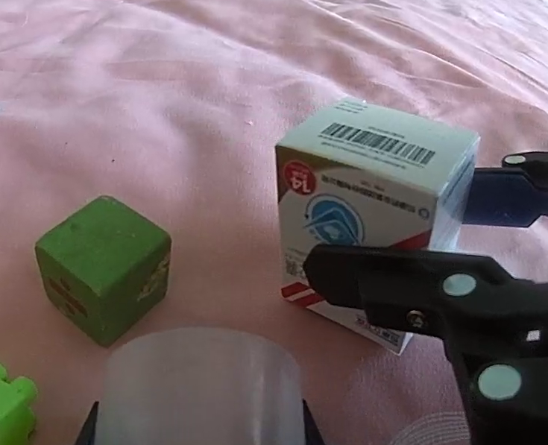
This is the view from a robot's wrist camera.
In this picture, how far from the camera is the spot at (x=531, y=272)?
~16.3 cm
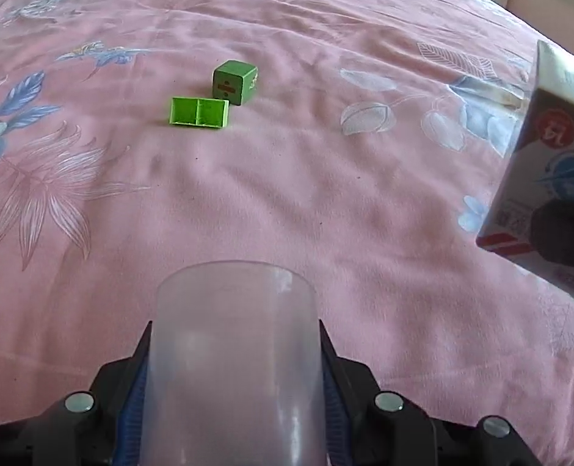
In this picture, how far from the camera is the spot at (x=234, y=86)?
~30.3 cm
